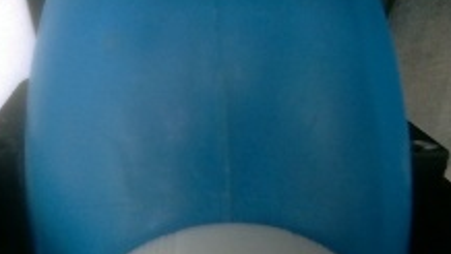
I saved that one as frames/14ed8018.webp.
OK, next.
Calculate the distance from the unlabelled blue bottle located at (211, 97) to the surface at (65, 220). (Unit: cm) 2.9
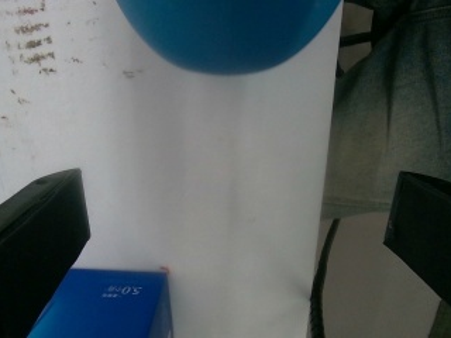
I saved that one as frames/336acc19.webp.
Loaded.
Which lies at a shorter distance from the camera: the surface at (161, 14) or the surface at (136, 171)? surface at (161, 14)
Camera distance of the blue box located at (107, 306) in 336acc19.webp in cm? 26.0
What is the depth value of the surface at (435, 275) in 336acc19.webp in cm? 8.0
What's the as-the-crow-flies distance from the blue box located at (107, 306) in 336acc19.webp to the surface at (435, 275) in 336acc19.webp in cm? 25.6
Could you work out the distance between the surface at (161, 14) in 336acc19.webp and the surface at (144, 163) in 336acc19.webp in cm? 15.6
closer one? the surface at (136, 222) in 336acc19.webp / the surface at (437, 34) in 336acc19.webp surface at (136, 222) in 336acc19.webp
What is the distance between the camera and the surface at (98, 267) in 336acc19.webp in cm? 30.3
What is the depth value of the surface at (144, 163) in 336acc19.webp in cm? 26.6
